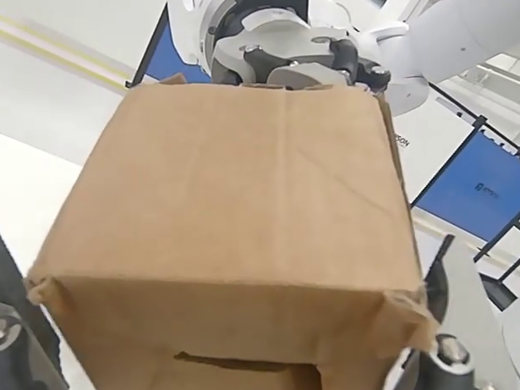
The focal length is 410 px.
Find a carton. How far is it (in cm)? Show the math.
Pixel: (228, 202)
Edge pixels: (30, 268), (421, 272)
Apparent size = √((421 - 30)² + (272 - 268)²) = 391 px
Real size ≈ 7.3 cm
Distance = focal length · real size / apparent size = 410 · 7.3 / 391 = 7.7 cm
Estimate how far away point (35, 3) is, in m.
2.561
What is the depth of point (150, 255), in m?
0.076
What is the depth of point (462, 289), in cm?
9.7
